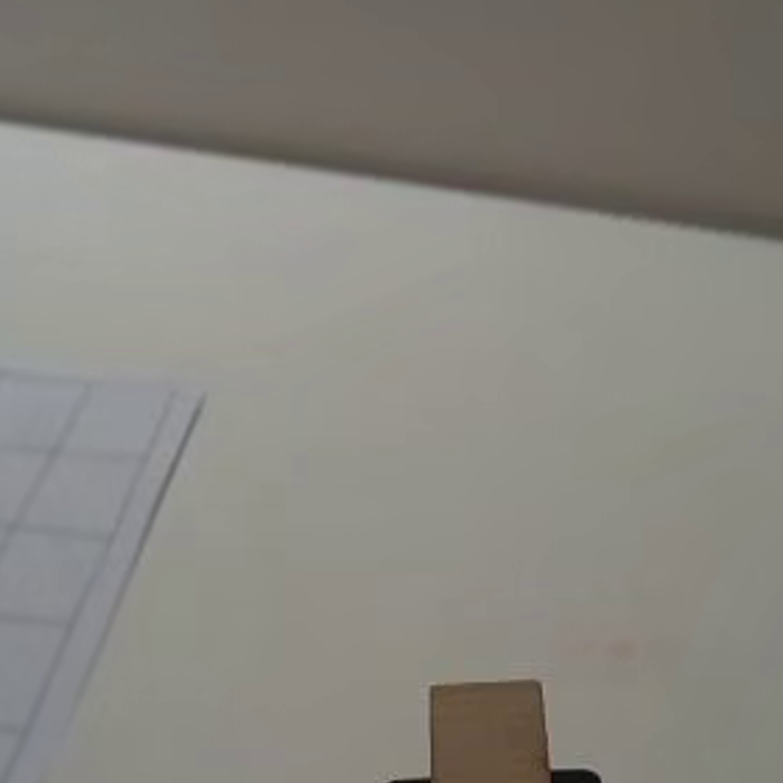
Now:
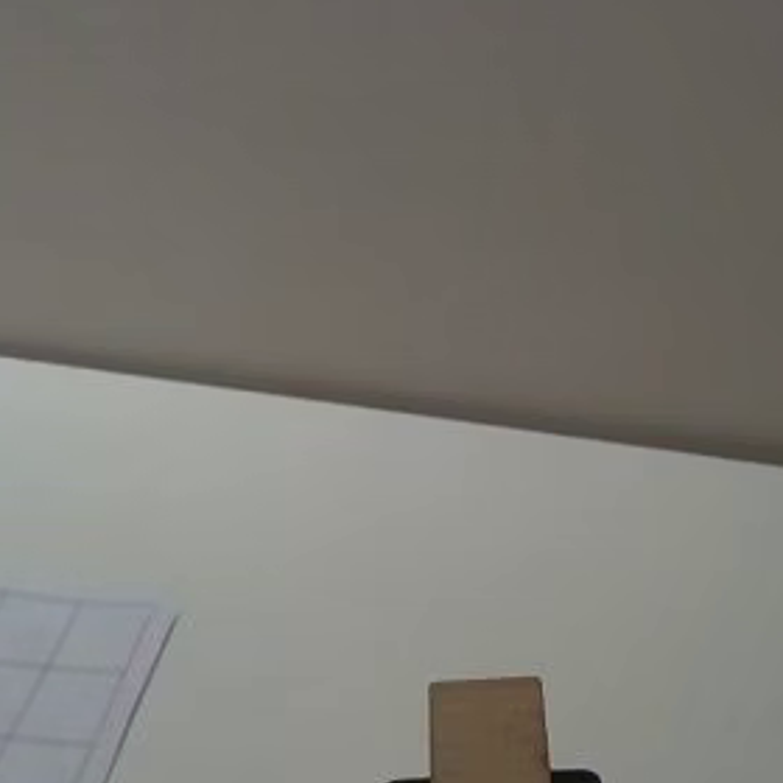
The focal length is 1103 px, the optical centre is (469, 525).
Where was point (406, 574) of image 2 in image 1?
[467, 359]
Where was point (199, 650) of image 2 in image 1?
[232, 435]
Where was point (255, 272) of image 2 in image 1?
[285, 19]
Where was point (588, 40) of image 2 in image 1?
out of view
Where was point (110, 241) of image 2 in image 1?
out of view
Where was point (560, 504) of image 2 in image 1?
[638, 289]
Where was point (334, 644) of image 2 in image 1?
[387, 432]
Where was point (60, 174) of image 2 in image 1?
out of view
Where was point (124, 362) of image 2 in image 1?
[129, 133]
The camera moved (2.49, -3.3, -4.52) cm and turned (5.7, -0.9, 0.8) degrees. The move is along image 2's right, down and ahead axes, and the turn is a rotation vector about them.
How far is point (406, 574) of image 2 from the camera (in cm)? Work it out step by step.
Match in image 1: (467, 359)
Lens distortion: small
Without the rotation = (467, 359) rotated by (-5.7, 0.9, -0.8) degrees = (483, 470)
Disparity in y = 470 − 574 = -104 px
Pixels from centre = 470 − 525 = -55 px
Depth = (focal length × move down − pixels from centre × move ahead) / disparity = (1103 × (-3.3) − (-55) × (-4.52)) / (-104) = (-3639.9 − 248.6) / (-104) = -3888.5 / (-104) = 37.4 cm
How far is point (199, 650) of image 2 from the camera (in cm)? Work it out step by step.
Match in image 1: (232, 435)
Lens distortion: small
Without the rotation = (232, 435) rotated by (-5.7, 0.9, -0.8) degrees = (250, 548)
Disparity in y = 548 − 650 = -102 px
Pixels from centre = 548 − 525 = 23 px
Depth = (focal length × move down − pixels from centre × move ahead) / disparity = (1103 × (-3.3) − 23 × (-4.52)) / (-102) = (-3639.9 − (-103.96)) / (-102) = -3535.94 / (-102) = 34.7 cm
